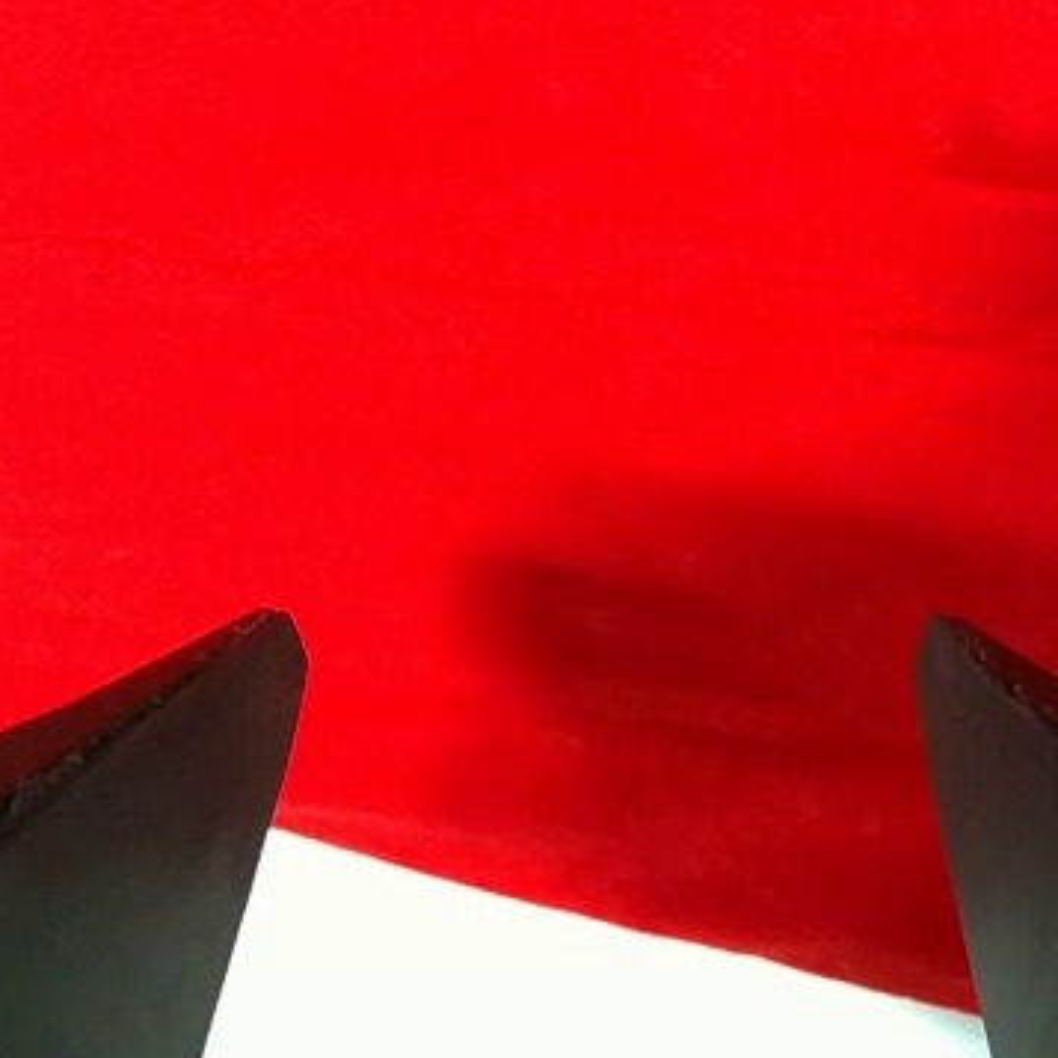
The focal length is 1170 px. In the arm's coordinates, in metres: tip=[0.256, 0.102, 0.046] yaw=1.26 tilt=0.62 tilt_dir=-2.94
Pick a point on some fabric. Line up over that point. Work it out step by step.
Fabric: at (611, 250)
Spot straight below the gripper: (684, 552)
Error right in the image ≈ -0.011 m
Error up in the image ≈ 0.046 m
Image right, in the arm's axes = (cos(yaw), sin(yaw)) = (cos(1.26), sin(1.26)) = (0.306, 0.952)
Image up, in the arm's axes = (-sin(yaw), cos(yaw)) = (-0.952, 0.306)
Move = error right · image right + error up · image up = -0.011 · (0.306, 0.952) + 0.046 · (-0.952, 0.306) = (-0.047, 0.004) m
Target = tip + move = (0.256, 0.102) + (-0.047, 0.004) = (0.209, 0.106) m
Distance to move = √((-0.047)² + 0.004²) = 0.047 m
Lined up before moving (within 0.02 m)? 0.047 ≥ 0.02, so no
